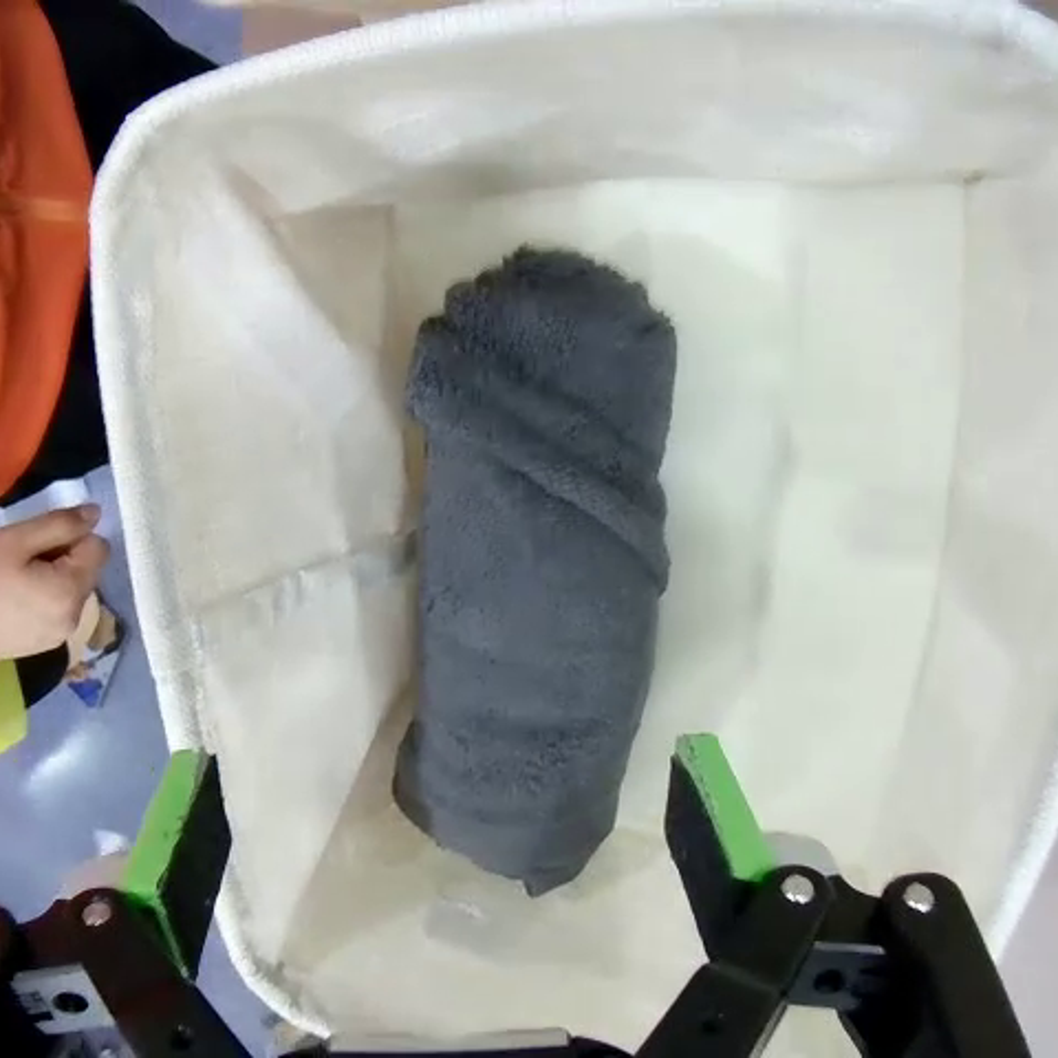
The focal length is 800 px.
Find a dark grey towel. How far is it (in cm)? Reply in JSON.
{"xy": [536, 563], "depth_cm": 21.1}
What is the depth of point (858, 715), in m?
0.26
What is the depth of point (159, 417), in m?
0.19
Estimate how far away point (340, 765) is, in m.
0.27
